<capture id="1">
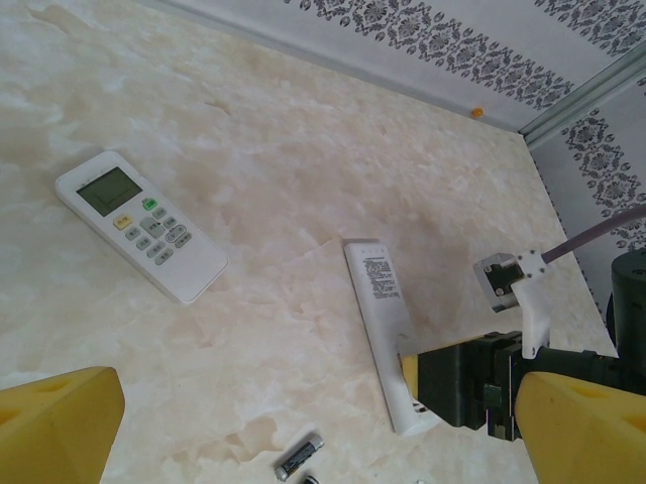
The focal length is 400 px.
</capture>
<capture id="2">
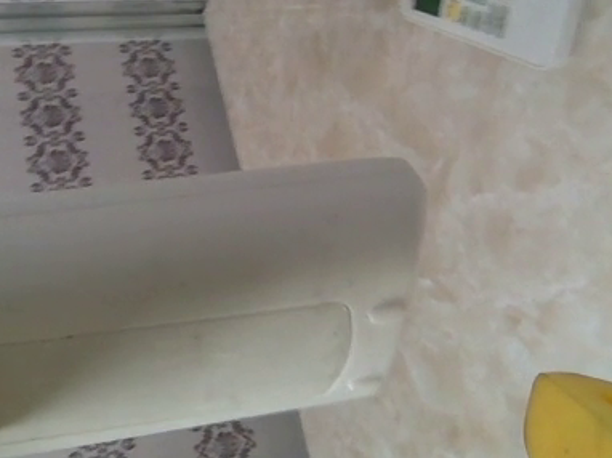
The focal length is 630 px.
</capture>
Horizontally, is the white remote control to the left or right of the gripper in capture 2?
right
